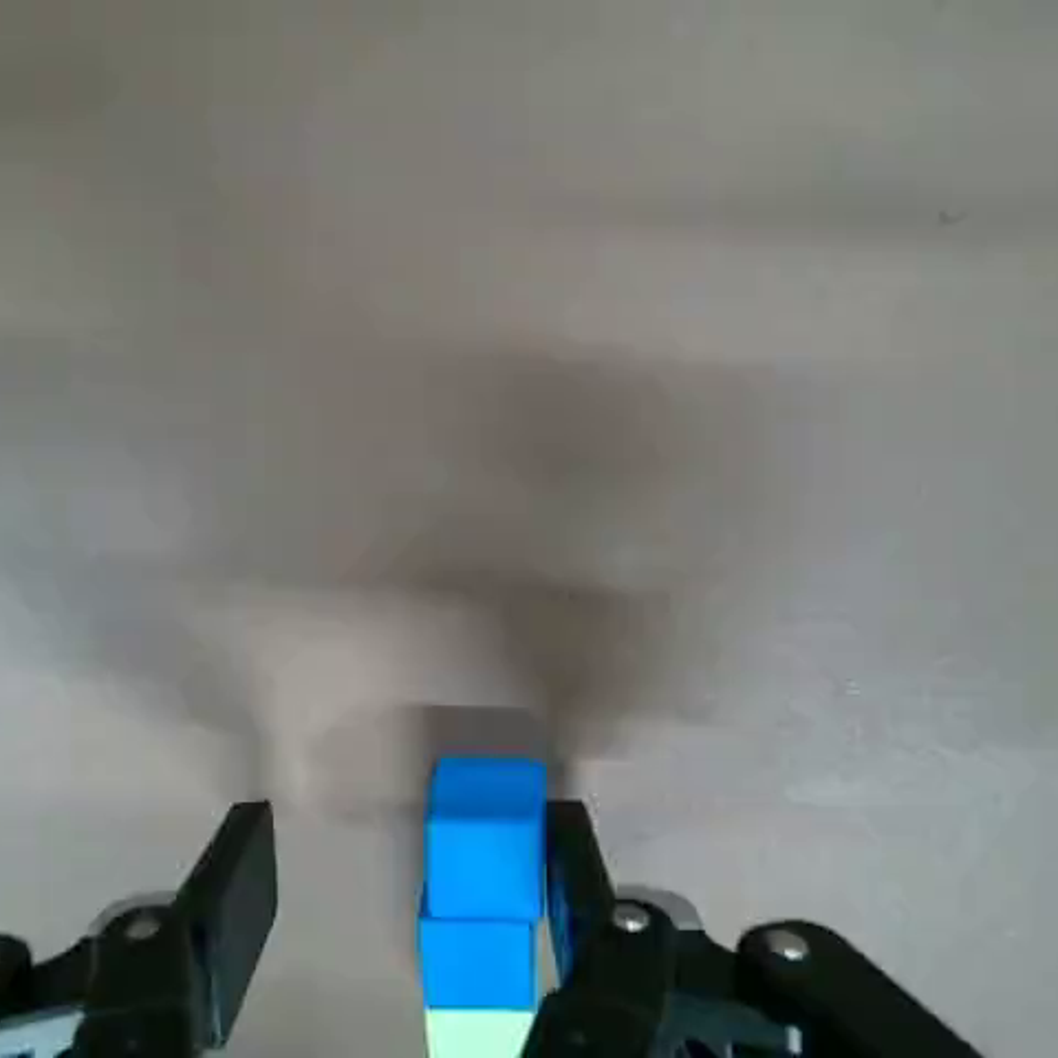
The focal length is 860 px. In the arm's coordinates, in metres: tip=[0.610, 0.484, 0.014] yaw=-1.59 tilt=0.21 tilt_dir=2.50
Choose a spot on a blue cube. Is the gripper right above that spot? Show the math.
Blue cube: at (486, 849)
Going straight down, the gripper lands at: (419, 814)
Offset right in the picture ≈ 0.015 m
Offset up in the picture ≈ 0.010 m (as if seen from straight overhead; perspective puts the point's pixel below the landing spot)
Picture right, in the arm's axes = (cos(yaw), sin(yaw)) = (cos(-1.59), sin(-1.59)) = (-0.019, -1.000)
Picture up, in the arm's axes = (-sin(yaw), cos(yaw)) = (1.000, -0.019)
Move = offset right · picture right + offset up · picture up = 0.015 · (-0.019, -1.000) + 0.010 · (1.000, -0.019) = (0.010, -0.015) m
Goal = tip + move = (0.610, 0.484) + (0.010, -0.015) = (0.620, 0.469) m
Length of the move = √(0.010² + (-0.015)²) = 0.018 m
Lined up (within 0.02 m)? 0.018 < 0.02, so yes
